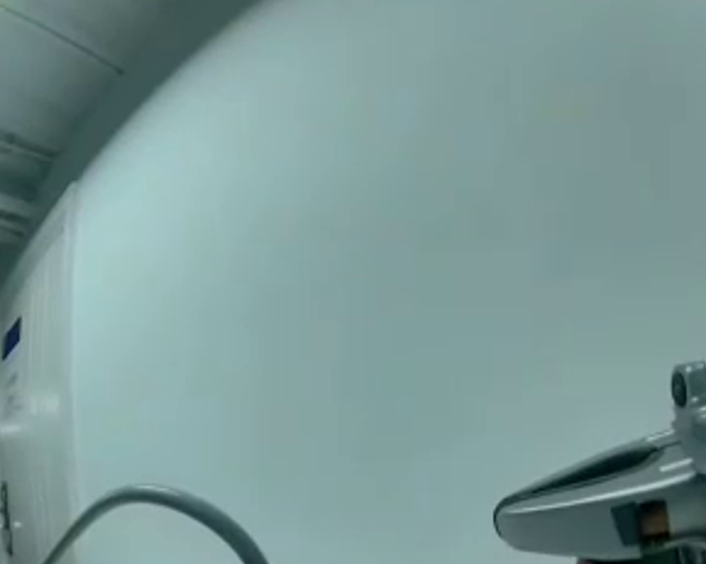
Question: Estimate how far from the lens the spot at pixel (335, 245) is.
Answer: It's roughly 54.2 cm from the lens.

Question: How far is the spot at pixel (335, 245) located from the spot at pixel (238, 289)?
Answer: 18.2 cm or so.

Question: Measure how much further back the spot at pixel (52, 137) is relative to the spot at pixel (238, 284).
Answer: The spot at pixel (52, 137) is 66.1 cm farther back.

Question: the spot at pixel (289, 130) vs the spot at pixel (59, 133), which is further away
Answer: Looks like the spot at pixel (59, 133).

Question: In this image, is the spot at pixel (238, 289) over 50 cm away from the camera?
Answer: yes

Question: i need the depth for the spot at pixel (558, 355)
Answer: 38.3 cm, roughly.

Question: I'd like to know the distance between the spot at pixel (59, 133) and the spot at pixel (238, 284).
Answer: It comes to 136.0 cm.

